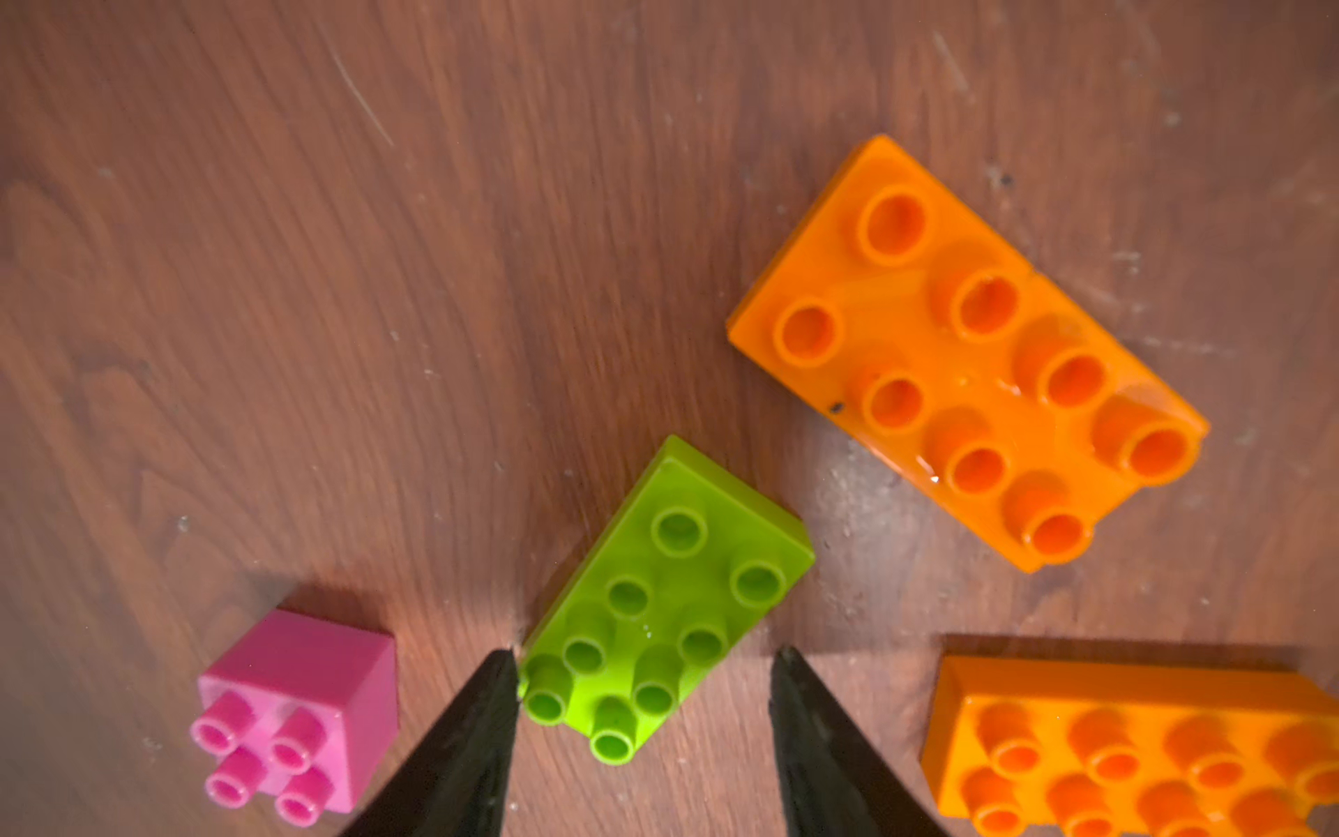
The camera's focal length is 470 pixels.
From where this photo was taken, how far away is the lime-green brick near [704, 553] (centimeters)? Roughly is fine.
About 8 cm.
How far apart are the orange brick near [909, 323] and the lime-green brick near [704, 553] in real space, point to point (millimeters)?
About 48 mm.
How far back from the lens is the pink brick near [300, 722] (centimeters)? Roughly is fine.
I'd say 10 cm.
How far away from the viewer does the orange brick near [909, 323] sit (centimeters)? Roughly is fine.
The depth is 7 cm.
